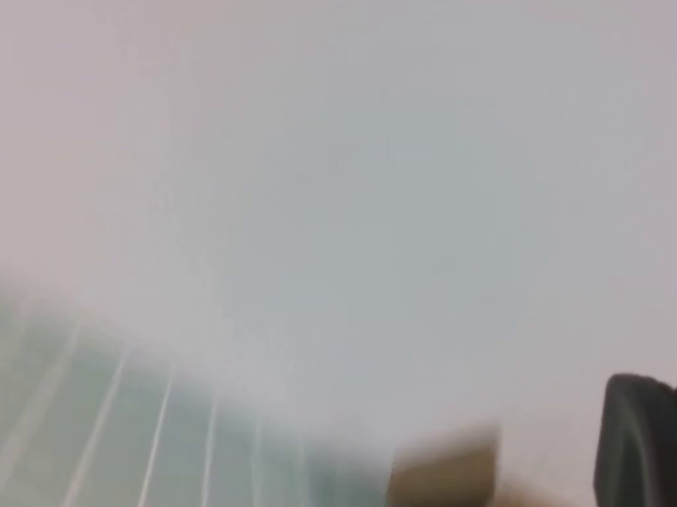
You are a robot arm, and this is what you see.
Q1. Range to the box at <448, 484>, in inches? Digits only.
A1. 26.2

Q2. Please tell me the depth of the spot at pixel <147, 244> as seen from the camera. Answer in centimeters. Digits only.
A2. 62.0

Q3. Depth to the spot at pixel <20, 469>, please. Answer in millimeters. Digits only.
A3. 508

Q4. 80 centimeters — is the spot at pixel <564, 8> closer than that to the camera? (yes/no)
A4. yes

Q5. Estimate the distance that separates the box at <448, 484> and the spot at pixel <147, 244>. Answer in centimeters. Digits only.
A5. 31.7

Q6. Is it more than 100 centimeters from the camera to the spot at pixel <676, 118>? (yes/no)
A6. no

